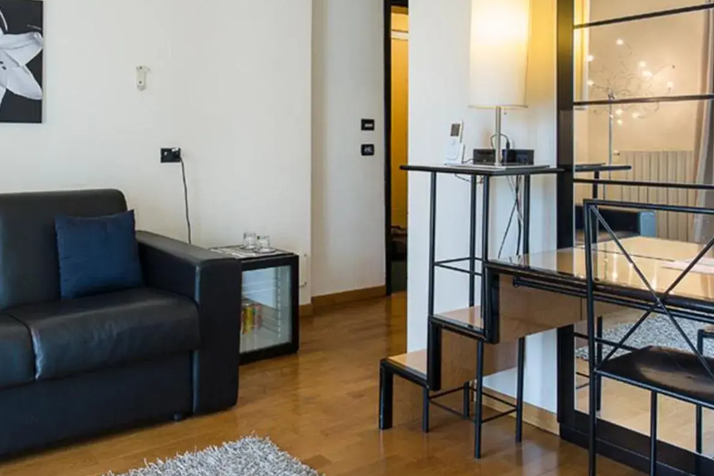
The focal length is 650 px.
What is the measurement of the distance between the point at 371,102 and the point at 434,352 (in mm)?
2640

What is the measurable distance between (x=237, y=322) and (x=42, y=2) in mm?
1975

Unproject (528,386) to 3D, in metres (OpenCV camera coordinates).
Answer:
(0.72, 0.63, 3.16)

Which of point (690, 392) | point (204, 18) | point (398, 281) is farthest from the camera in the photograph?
point (398, 281)

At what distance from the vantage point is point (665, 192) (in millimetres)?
2644

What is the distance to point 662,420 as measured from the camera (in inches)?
108

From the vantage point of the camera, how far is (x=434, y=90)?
131 inches

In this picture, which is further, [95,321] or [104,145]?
[104,145]

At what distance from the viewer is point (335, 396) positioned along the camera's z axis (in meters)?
3.26

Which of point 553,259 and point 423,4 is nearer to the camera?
point 553,259

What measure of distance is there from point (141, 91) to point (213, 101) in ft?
1.63

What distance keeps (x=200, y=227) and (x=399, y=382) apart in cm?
147

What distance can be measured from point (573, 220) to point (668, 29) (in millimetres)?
798

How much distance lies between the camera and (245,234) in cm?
411

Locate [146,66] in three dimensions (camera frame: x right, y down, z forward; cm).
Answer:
(-123, -100, 358)

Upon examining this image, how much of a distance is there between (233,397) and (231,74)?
2020 millimetres

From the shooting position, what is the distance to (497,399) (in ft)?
10.8

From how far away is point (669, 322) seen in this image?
8.65 feet

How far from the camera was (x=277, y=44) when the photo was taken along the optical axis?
13.7 feet

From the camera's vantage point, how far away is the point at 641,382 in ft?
6.93

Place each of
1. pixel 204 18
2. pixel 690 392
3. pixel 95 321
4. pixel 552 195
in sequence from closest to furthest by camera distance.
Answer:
pixel 690 392
pixel 95 321
pixel 552 195
pixel 204 18

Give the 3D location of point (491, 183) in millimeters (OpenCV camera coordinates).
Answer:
(593, -263, 3168)

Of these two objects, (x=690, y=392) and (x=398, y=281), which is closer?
(x=690, y=392)
